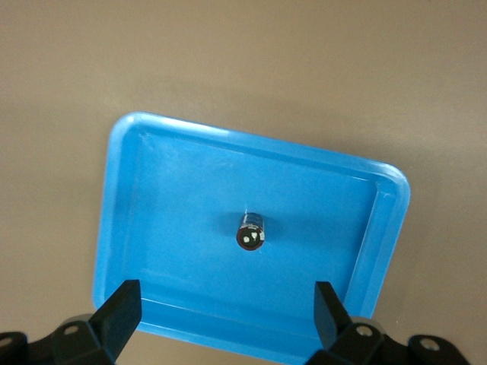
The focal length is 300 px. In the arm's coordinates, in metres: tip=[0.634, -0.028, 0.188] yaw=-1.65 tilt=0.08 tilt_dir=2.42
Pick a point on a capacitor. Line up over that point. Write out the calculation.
Capacitor: pixel (250, 233)
Spot straight below the gripper: (244, 218)
Offset right in the picture: about 0.008 m
Offset up in the picture: about -0.011 m
Picture right, in the arm's axes = (cos(yaw), sin(yaw)) = (cos(-1.65), sin(-1.65)) = (-0.079, -0.997)
Picture up, in the arm's axes = (-sin(yaw), cos(yaw)) = (0.997, -0.079)
Move = offset right * picture right + offset up * picture up = 0.008 * (-0.079, -0.997) + (-0.011) * (0.997, -0.079) = (-0.012, -0.007) m
Target = tip + move = (0.634, -0.028) + (-0.012, -0.007) = (0.622, -0.035) m
Length of the move = sqrt((-0.012)^2 + (-0.007)^2) = 0.014 m
Lined up to begin with (within 0.02 m)? 0.014 < 0.02, so yes
